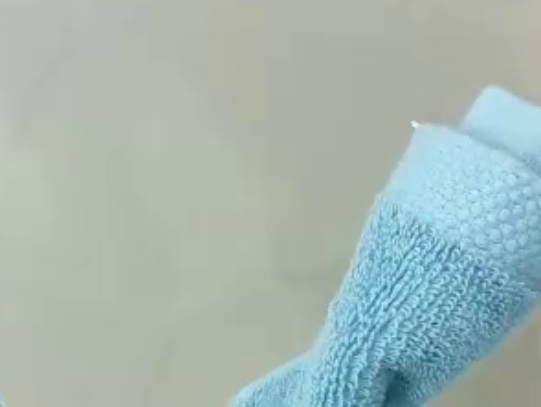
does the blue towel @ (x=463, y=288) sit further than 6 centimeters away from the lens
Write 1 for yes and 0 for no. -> 1
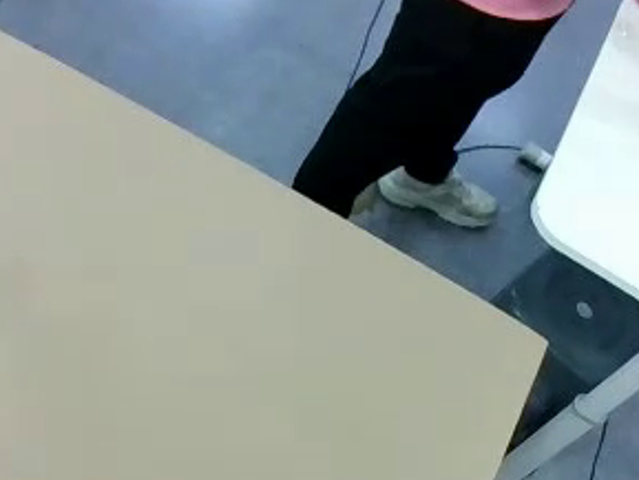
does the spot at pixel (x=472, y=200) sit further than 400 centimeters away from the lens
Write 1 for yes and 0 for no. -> 0
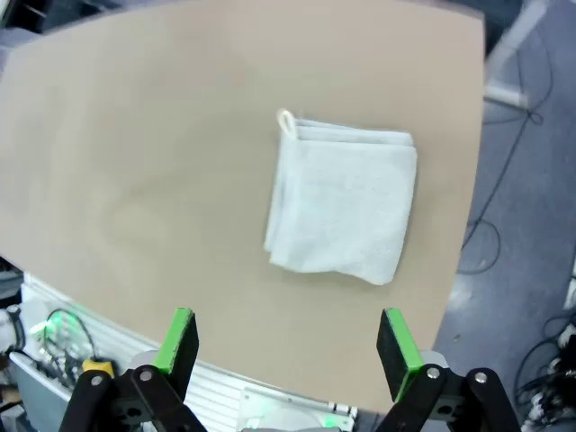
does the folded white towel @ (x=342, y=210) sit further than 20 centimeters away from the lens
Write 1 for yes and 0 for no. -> 1
